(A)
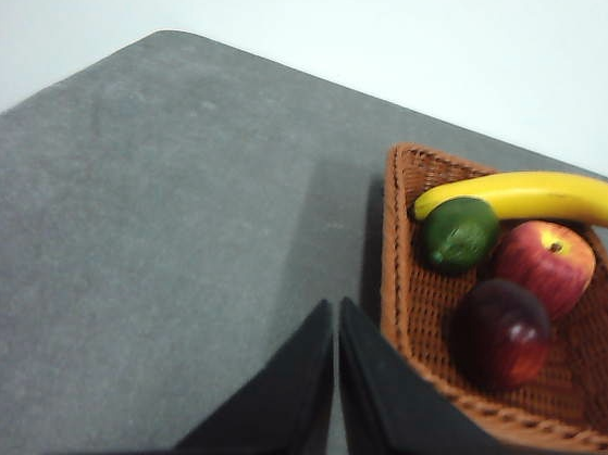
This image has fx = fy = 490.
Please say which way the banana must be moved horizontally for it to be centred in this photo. Left.
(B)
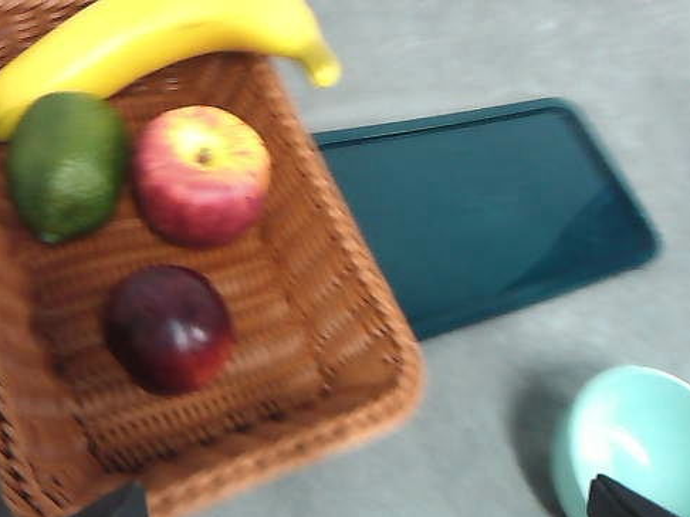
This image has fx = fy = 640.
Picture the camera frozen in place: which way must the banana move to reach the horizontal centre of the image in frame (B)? Right.
